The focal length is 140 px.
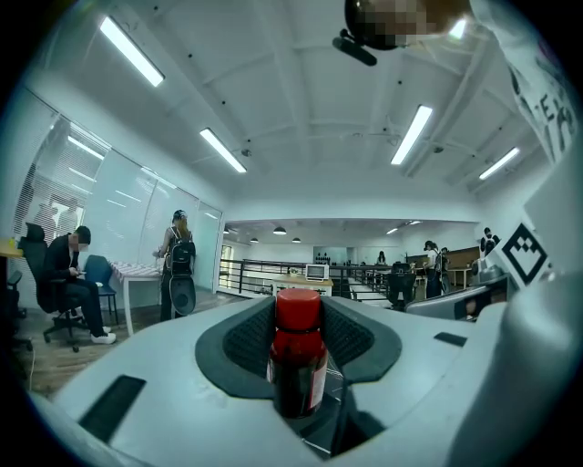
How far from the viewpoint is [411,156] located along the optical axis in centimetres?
256.5

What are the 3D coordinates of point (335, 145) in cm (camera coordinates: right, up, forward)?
(96.4, 204.1, 287.4)

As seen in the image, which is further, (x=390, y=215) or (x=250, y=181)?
(x=250, y=181)

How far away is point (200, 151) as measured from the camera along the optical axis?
2642 millimetres

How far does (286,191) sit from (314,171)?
0.979 meters

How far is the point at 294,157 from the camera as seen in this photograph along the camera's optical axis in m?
3.353

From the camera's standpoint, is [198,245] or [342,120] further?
[198,245]

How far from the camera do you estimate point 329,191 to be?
133.43 inches

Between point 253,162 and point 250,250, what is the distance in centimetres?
323.7

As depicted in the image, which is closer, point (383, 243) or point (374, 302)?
point (374, 302)

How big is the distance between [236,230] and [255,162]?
3108 mm

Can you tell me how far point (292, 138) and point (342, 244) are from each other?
3.617 m

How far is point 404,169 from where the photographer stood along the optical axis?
2953 mm

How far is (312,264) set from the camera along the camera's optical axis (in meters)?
2.537

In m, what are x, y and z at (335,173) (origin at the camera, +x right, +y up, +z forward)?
(1.095, 1.557, 3.453)

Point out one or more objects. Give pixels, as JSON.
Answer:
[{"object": "small dark bottle", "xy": [298, 365]}]

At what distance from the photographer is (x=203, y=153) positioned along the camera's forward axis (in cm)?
273.3

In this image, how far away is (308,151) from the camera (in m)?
3.076
